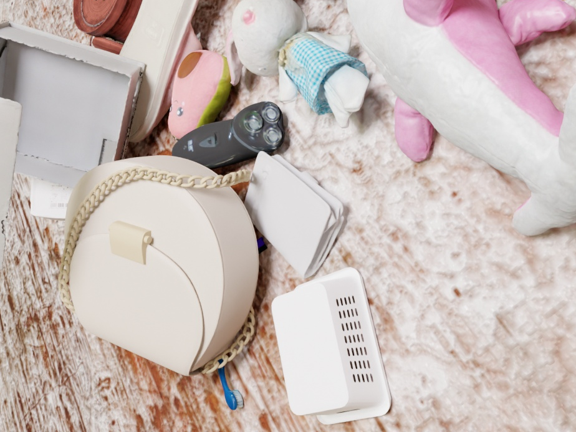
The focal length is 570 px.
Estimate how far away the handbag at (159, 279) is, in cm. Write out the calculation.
Opposite edges: (174, 156), (174, 371)
True size ≈ 22.3 cm
Size in pixels = 371 − 156 = 215 px
Distance = focal length × true size / size in pixels = 570 × 22.3 / 215 = 59.1 cm
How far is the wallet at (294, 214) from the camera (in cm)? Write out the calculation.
Opposite edges: (251, 173), (334, 244)
True size ≈ 10.7 cm
Size in pixels = √((334 − 251)² + (244 − 173)²) = 109 px
Distance = focal length × true size / size in pixels = 570 × 10.7 / 109 = 56.0 cm
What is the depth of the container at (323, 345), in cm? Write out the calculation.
Opposite edges: (311, 280), (345, 422)
True size ≈ 12.8 cm
Size in pixels = √((345 − 311)² + (422 − 280)²) = 146 px
Distance = focal length × true size / size in pixels = 570 × 12.8 / 146 = 50.0 cm
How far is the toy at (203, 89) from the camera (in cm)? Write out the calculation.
Opposite edges: (192, 51), (178, 139)
True size ≈ 10.2 cm
Size in pixels = √((192 − 178)² + (139 − 51)²) = 89 px
Distance = focal length × true size / size in pixels = 570 × 10.2 / 89 = 65.3 cm
